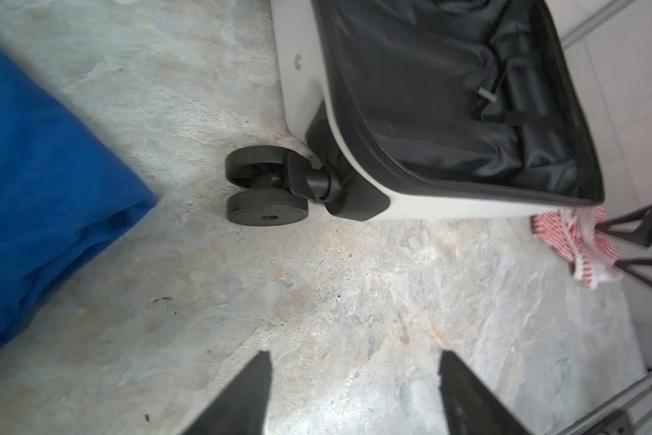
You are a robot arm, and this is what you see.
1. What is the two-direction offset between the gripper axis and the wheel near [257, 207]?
6.2 cm left, 1.6 cm up
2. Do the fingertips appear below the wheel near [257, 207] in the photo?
yes
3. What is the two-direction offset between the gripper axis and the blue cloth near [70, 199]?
15.0 cm left, 3.3 cm up
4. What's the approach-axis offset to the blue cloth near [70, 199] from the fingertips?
about 6.8 cm
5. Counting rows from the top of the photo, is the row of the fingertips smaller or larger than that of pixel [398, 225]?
larger
